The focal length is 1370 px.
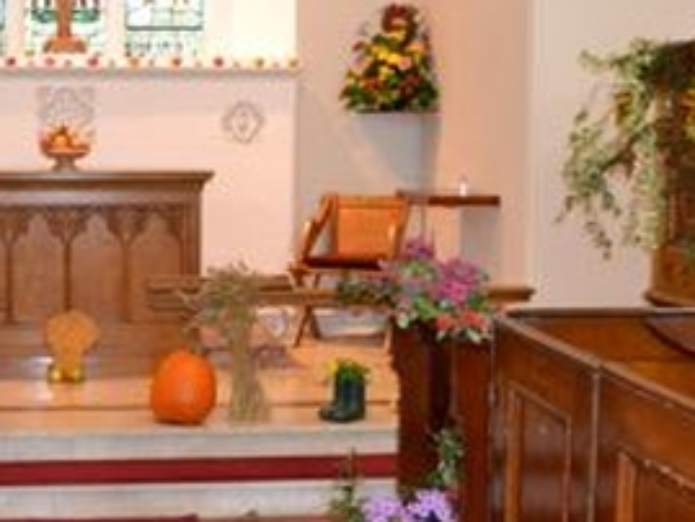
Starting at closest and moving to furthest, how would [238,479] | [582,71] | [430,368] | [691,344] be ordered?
[691,344], [430,368], [238,479], [582,71]

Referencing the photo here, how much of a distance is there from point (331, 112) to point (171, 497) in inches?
160

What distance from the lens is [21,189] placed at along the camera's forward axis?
711cm

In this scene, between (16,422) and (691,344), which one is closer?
(691,344)

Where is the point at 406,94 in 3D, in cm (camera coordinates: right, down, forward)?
(37, -105, 879)

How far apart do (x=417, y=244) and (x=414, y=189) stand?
533cm

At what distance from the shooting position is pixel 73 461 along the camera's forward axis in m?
5.70

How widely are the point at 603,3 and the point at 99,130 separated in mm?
3234

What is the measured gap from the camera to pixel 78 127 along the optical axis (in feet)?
28.2

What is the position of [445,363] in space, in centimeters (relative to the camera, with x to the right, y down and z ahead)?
(27, 29, 399)

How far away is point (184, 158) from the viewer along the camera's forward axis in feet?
28.7

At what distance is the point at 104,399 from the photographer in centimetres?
649

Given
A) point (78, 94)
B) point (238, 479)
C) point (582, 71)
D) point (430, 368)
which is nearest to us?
point (430, 368)

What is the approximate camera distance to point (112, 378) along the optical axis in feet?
23.1

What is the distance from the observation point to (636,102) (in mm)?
5234

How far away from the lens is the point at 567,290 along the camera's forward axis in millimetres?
7338

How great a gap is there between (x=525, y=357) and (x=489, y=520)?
0.53 m

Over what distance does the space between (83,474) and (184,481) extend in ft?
1.37

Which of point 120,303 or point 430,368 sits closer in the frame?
point 430,368

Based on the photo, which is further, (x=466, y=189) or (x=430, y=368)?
(x=466, y=189)

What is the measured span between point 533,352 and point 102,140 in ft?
19.6

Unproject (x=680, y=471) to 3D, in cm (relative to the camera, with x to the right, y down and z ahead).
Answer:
(55, 35, 239)

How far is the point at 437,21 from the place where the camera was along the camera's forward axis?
29.0 feet
